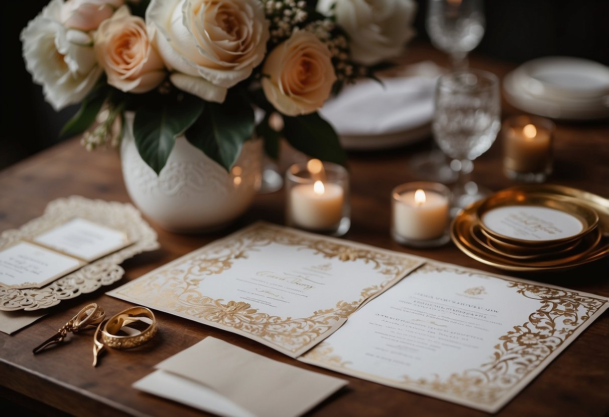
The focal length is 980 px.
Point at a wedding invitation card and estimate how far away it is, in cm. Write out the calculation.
Pixel: (270, 283)
Edges: (109, 293), (421, 262)
Apparent span = sqrt((421 - 109)^2 + (293 - 262)^2) = 314 px
Actual span ≈ 27.4 cm
Distance = focal length * actual span / apparent span = 980 * 27.4 / 314 = 85.5 cm
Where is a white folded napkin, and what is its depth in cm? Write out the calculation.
Pixel: (385, 102)
Edges: (328, 121), (435, 85)
Apparent span = sqrt((435 - 328)^2 + (121 - 85)^2) = 113 px
Actual span ≈ 13.4 cm
Distance = focal length * actual span / apparent span = 980 * 13.4 / 113 = 116.2 cm
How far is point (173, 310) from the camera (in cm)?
81.6
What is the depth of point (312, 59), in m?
0.874
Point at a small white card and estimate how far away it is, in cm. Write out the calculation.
Pixel: (531, 222)
Edges: (482, 219), (583, 227)
Apparent span = sqrt((583 - 482)^2 + (227 - 219)^2) = 101 px
Actual span ≈ 9.2 cm
Distance = focal length * actual span / apparent span = 980 * 9.2 / 101 = 89.3 cm
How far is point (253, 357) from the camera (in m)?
0.758
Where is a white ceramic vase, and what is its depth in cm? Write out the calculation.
Pixel: (191, 185)
Edges: (123, 178), (257, 191)
Apparent span = sqrt((257 - 123)^2 + (191 - 178)^2) = 135 px
Actual span ≈ 12.6 cm
Distance = focal length * actual span / apparent span = 980 * 12.6 / 135 = 91.5 cm
